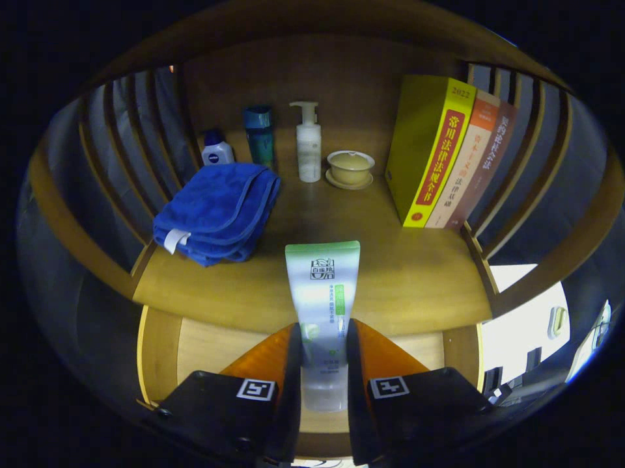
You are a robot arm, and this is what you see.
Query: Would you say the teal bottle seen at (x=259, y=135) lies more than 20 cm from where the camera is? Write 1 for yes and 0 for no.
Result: 1
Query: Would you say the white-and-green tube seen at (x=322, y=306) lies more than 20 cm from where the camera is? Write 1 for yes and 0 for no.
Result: 0
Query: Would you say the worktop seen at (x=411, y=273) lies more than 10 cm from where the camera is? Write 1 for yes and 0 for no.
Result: 1
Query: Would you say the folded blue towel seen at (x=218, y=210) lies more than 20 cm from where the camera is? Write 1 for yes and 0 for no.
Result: 1
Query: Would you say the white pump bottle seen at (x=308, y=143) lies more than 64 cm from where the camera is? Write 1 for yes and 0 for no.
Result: 0
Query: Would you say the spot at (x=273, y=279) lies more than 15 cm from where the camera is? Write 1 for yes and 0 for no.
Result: 1
